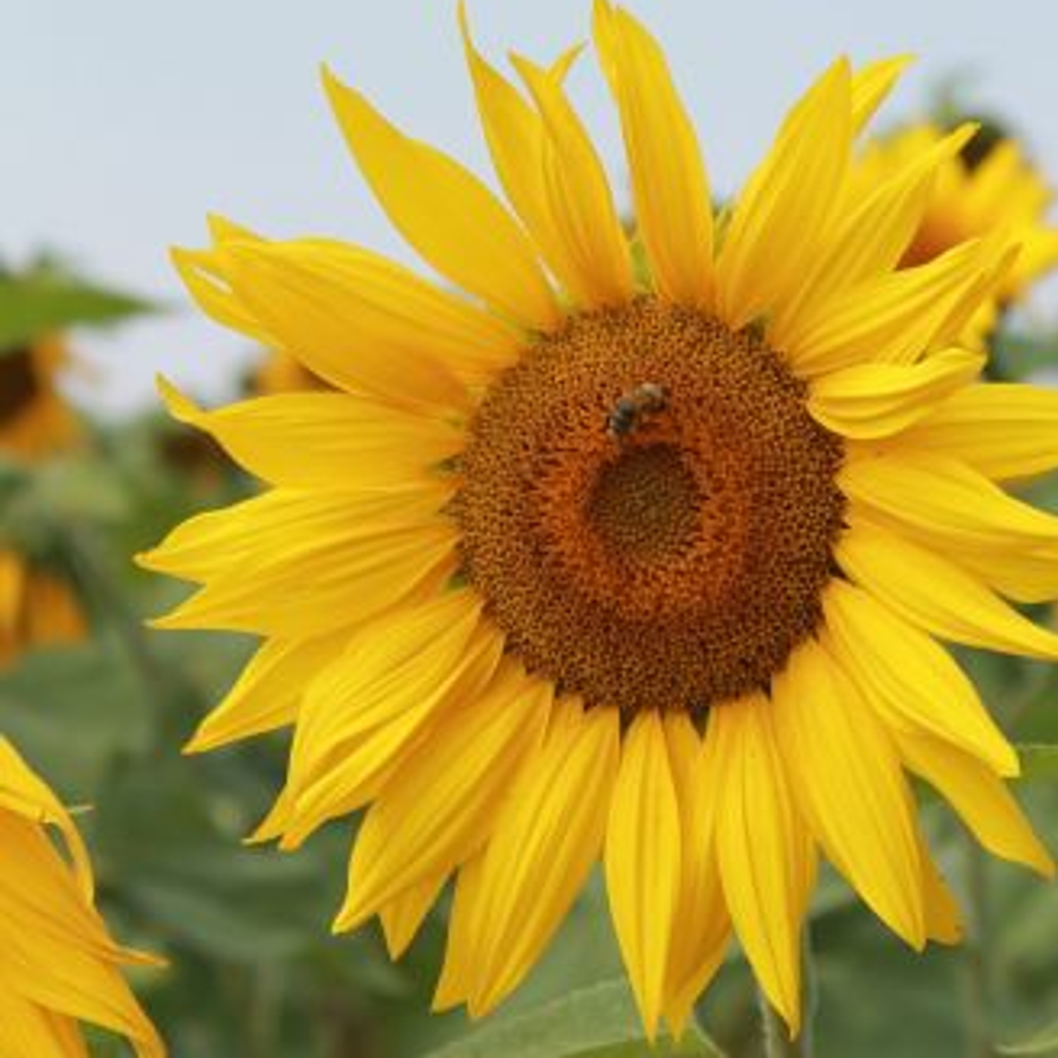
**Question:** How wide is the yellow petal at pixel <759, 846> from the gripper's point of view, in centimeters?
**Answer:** 1.8cm.

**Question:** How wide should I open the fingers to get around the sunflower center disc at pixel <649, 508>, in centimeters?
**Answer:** 7.5cm.

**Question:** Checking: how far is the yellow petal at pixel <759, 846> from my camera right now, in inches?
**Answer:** 26.6in.

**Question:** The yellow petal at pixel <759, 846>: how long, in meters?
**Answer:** 0.063m.

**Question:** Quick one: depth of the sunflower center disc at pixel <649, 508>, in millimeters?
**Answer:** 723mm.

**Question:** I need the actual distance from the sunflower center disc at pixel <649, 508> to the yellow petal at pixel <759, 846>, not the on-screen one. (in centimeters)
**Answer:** 8.2cm.

